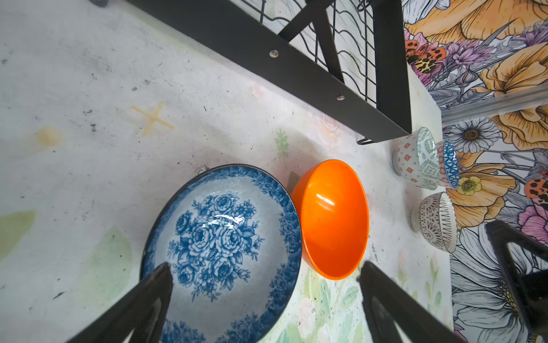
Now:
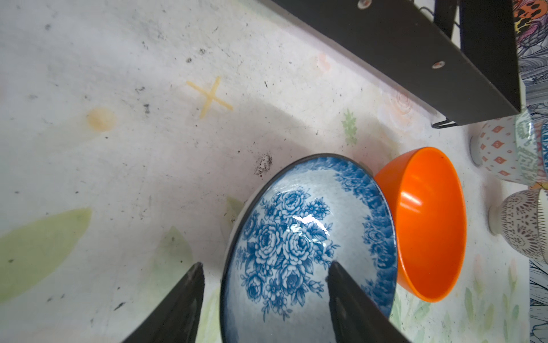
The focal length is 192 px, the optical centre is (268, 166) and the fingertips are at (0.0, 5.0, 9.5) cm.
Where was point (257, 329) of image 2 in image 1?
[184, 306]
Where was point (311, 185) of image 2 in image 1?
[238, 189]
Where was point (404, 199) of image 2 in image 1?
[320, 200]
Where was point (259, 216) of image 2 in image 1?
[193, 215]
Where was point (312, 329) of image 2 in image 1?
[235, 306]
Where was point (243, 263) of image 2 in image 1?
[176, 255]
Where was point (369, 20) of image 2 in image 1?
[280, 66]
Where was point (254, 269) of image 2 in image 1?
[187, 260]
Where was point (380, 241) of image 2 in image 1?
[290, 232]
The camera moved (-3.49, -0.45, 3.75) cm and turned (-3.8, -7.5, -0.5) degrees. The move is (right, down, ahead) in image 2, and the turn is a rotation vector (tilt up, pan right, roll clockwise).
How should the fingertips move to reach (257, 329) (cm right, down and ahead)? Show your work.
Match in image 1: (184, 306)
Lens distortion: small
With the camera's turn undone = (184, 306) rotated by (3.8, 7.5, 0.5) degrees = (214, 281)
Disparity in y = 281 - 329 = -48 px
Pixels from centre = 281 - 166 = 115 px
Depth = (focal length * move down - pixels from centre * move ahead) / disparity = (192 * (-0.45) - 115 * 3.75) / (-48) = (-86.4 - 431.25) / (-48) = -517.65 / (-48) = 10.8 cm
Right of the camera ~ -0.6 cm
Down from the camera ~ 8.6 cm
Offset = (right, down, depth) - fingertips = (-0.6, 8.6, 10.8) - (0.0, 5.0, 9.5) = (-0.6, 3.6, 1.3) cm
Would the fingertips close on that exact spot? no
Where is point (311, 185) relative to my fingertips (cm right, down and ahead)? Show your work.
Match in image 1: (238, 189)
Lens distortion: small
With the camera's turn undone = (238, 189) rotated by (3.8, 7.5, 0.5) degrees = (263, 176)
Disparity in x = 263 - 311 = -48 px
Pixels from centre = 263 - 268 = -5 px
Depth = (focal length * move right - pixels from centre * move ahead) / disparity = (192 * (-3.49) - (-5) * 3.75) / (-48) = (-670.08 - (-18.75)) / (-48) = -651.33 / (-48) = 13.6 cm
Right of the camera = (x - centre x) * depth / focal length = (311 - 268) * 13.6 / 192 = 3.0 cm
Down from the camera = (y - centre y) * depth / focal length = (185 - 166) * 13.6 / 192 = 1.3 cm
Offset = (right, down, depth) - fingertips = (3.0, 1.3, 13.6) - (0.0, 5.0, 9.5) = (3.0, -3.7, 4.1) cm
Would the fingertips close on that exact spot? no
